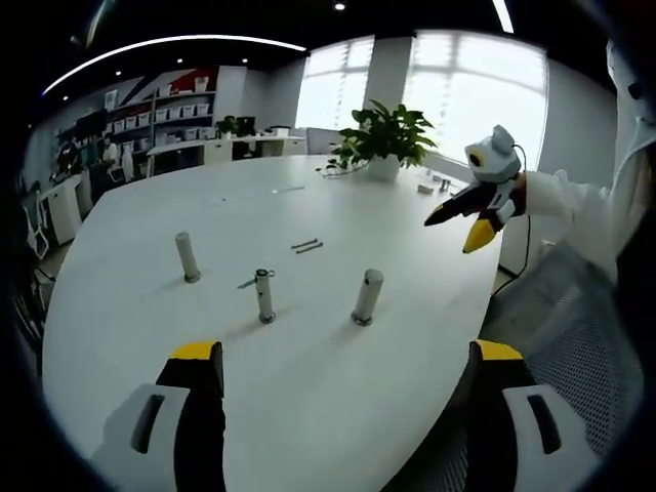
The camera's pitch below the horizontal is 31°.
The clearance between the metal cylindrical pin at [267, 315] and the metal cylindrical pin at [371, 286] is 3 in.
